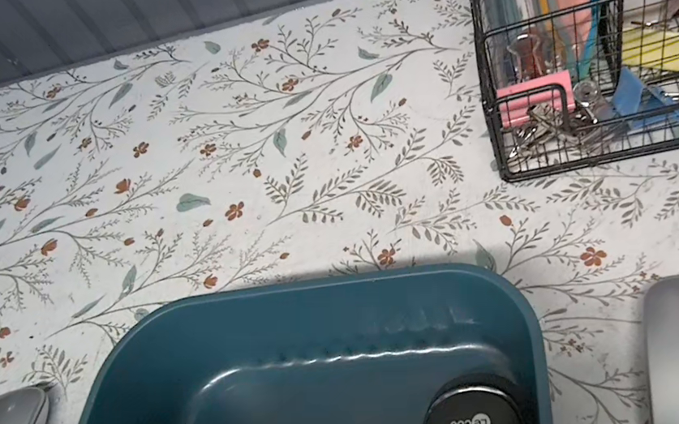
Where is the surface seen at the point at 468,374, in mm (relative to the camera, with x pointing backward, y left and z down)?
(-301, -75, 88)

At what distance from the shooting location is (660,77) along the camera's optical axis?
14.26 inches

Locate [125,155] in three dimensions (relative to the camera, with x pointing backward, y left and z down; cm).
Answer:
(-55.7, 18.3, -4.2)

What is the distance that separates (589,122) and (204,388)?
0.302 meters

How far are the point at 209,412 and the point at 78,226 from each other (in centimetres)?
23.2

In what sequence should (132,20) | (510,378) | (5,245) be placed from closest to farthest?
(510,378) → (5,245) → (132,20)

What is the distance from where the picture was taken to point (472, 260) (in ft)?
1.152

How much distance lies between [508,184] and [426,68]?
0.144m

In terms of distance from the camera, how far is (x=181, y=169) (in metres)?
0.516

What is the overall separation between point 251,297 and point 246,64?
30.5cm

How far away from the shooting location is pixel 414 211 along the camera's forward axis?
39.3cm

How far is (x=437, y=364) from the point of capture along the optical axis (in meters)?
0.314

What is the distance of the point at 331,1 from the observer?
58.8cm

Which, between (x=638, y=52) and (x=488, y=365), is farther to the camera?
(x=638, y=52)

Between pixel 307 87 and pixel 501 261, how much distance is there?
25.3 centimetres

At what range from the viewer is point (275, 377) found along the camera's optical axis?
14.02 inches

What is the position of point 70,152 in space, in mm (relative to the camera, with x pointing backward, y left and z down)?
(-591, 240, -46)

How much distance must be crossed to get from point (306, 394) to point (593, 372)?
174 mm

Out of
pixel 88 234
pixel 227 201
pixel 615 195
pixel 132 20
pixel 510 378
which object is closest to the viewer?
pixel 510 378

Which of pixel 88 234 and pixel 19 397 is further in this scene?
pixel 88 234

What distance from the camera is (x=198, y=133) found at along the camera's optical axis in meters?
0.536

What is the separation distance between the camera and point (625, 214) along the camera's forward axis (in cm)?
32.3
